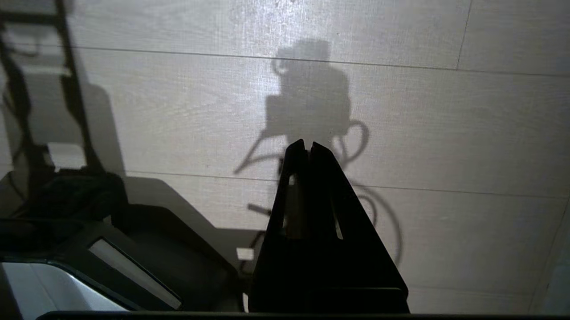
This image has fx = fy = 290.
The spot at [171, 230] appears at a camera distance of 0.516 metres.
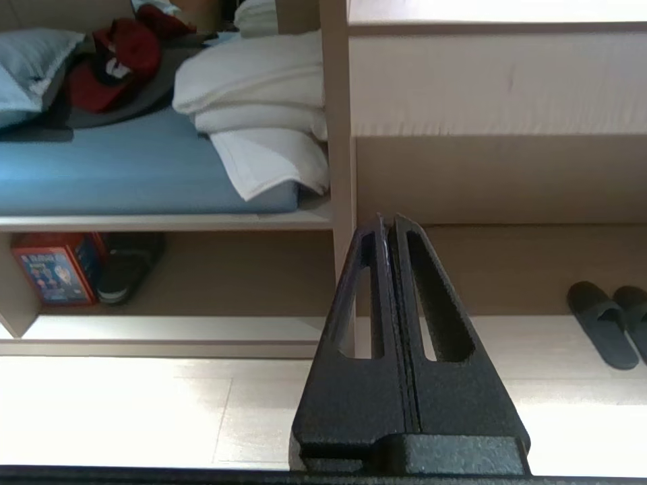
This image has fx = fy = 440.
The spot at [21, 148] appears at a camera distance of 0.892 metres.
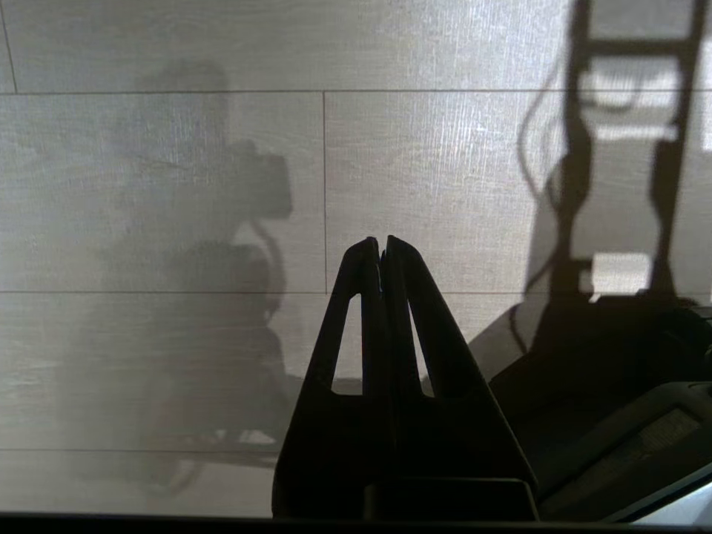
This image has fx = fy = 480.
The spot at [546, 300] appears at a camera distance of 0.501 metres.
